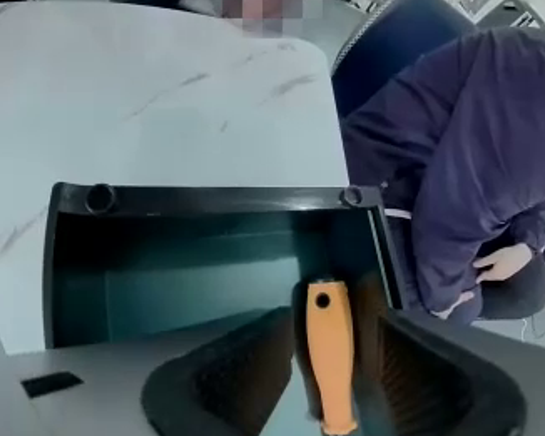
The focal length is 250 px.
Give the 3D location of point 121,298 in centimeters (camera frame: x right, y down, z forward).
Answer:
(-9.1, 4.9, 14.7)

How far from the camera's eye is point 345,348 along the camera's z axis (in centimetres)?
13.9

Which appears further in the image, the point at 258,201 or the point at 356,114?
the point at 356,114

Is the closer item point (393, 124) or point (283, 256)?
point (283, 256)

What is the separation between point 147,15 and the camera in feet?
0.703

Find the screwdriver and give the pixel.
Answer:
[328, 359]

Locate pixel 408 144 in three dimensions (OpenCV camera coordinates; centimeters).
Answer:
(22.2, -12.0, 36.1)

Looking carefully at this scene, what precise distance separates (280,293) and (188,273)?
2.30 inches

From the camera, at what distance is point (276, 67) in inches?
9.34

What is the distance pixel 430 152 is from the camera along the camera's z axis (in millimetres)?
340

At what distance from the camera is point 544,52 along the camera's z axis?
15.5 cm

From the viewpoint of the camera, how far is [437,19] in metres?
0.366

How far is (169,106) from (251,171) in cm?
8.8

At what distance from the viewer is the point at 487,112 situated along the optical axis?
9.21 inches

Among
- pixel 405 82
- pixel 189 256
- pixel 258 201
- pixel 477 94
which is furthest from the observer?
pixel 405 82

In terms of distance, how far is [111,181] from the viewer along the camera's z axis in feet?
0.559

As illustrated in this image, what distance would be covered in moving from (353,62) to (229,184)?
450mm

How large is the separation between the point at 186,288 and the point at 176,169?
84 millimetres
